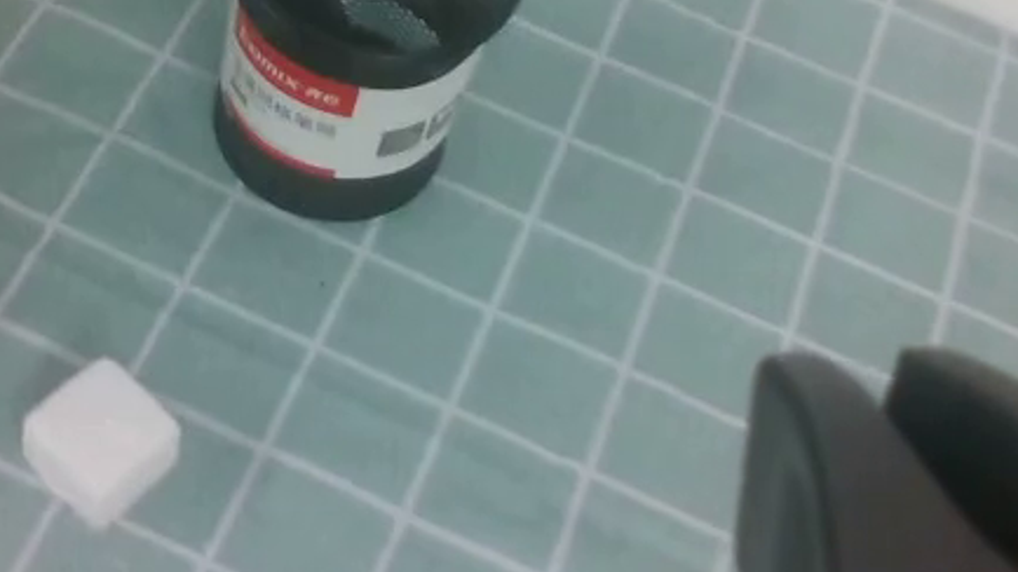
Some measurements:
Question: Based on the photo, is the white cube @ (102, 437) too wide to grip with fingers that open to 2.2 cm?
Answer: Yes.

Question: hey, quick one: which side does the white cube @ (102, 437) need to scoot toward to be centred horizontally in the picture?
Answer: Right.

